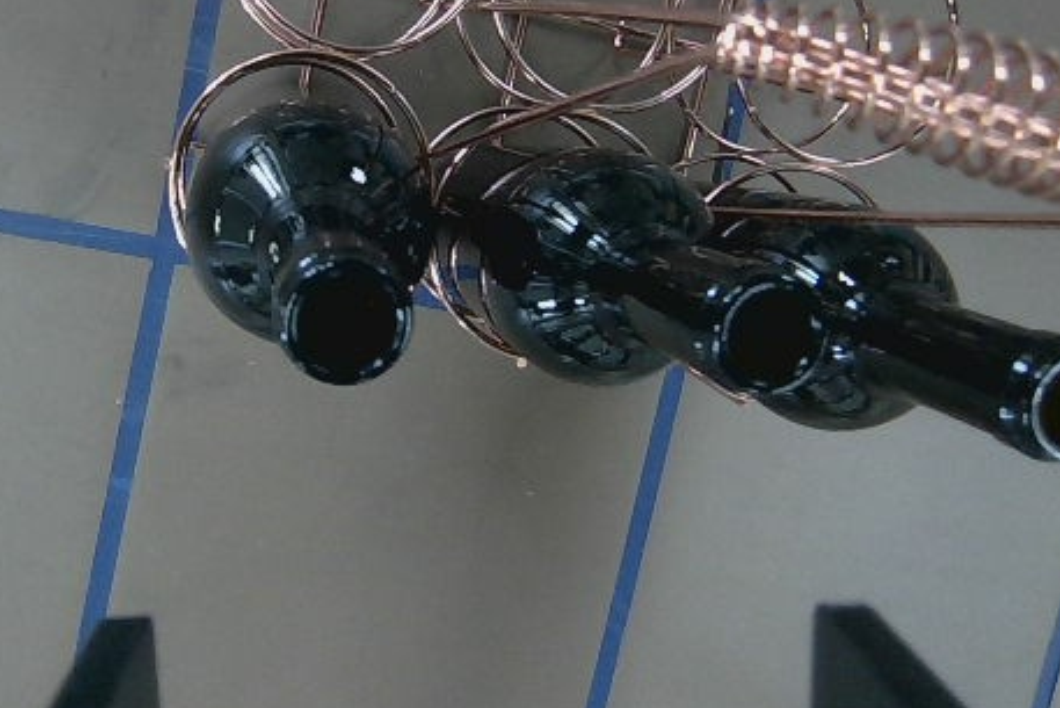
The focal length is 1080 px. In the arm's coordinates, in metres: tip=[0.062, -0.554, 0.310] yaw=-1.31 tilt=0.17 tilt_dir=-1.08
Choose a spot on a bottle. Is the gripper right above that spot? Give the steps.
Bottle: at (307, 203)
Spot straight below the gripper: (314, 329)
Offset right in the image ≈ -0.015 m
Offset up in the image ≈ 0.060 m
Image right, in the arm's axes = (cos(yaw), sin(yaw)) = (cos(-1.31), sin(-1.31)) = (0.258, -0.966)
Image up, in the arm's axes = (-sin(yaw), cos(yaw)) = (0.966, 0.258)
Move = offset right * image right + offset up * image up = -0.015 * (0.258, -0.966) + 0.060 * (0.966, 0.258) = (0.054, 0.030) m
Target = tip + move = (0.062, -0.554) + (0.054, 0.030) = (0.116, -0.524) m
Distance to move = sqrt(0.054^2 + 0.030^2) = 0.062 m
Lined up (within 0.02 m)? 0.062 >= 0.02, so no
